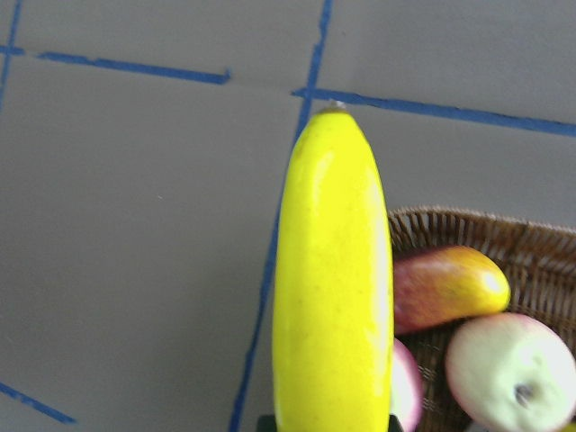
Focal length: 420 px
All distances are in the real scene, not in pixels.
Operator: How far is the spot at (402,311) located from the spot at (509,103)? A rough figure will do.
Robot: approx. 8 inches
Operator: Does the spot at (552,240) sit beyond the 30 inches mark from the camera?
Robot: nope
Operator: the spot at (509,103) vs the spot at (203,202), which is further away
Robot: the spot at (203,202)
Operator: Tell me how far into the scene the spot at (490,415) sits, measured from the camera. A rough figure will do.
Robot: approx. 11 inches
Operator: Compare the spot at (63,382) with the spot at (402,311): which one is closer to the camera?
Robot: the spot at (402,311)
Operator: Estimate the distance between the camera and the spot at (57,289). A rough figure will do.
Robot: approx. 19 inches
